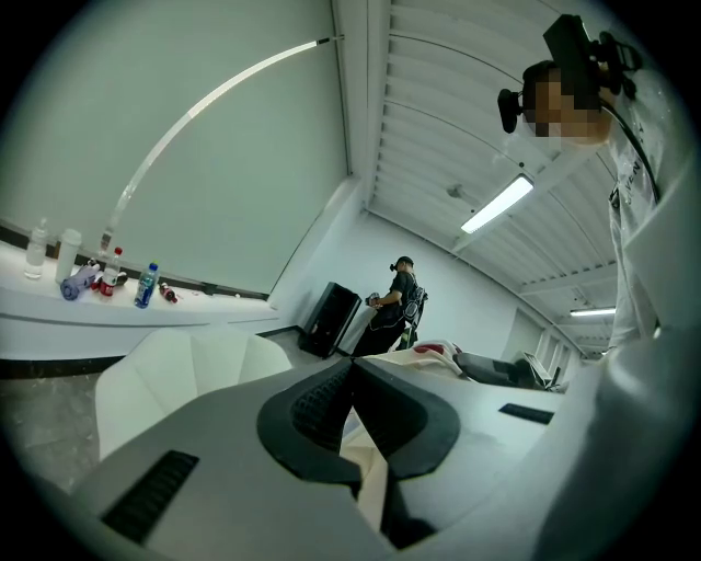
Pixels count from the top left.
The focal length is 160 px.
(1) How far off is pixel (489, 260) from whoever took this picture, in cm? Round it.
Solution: 321 centimetres.
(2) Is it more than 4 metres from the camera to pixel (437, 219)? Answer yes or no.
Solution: No.
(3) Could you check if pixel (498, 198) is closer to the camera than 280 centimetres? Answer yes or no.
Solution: Yes.
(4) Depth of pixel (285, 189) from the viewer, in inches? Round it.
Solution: 60 inches.
